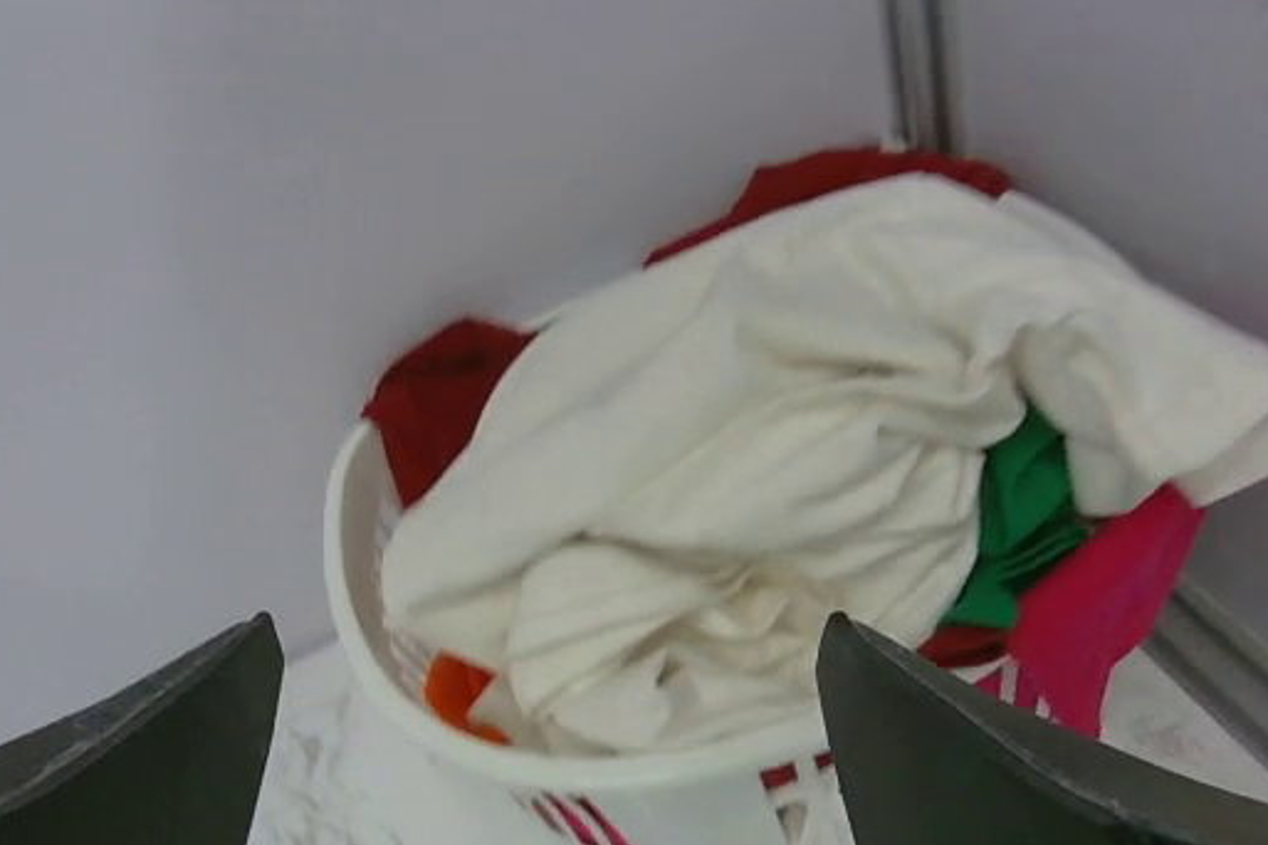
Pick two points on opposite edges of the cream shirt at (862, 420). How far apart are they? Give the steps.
True size ≈ 30.3 cm
Edge pixels: (427, 646), (1140, 277)
Apparent size = √((1140 - 427)² + (646 - 277)²) = 803 px
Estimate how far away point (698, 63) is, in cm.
51.6
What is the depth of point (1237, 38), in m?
0.342
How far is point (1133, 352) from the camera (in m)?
0.301
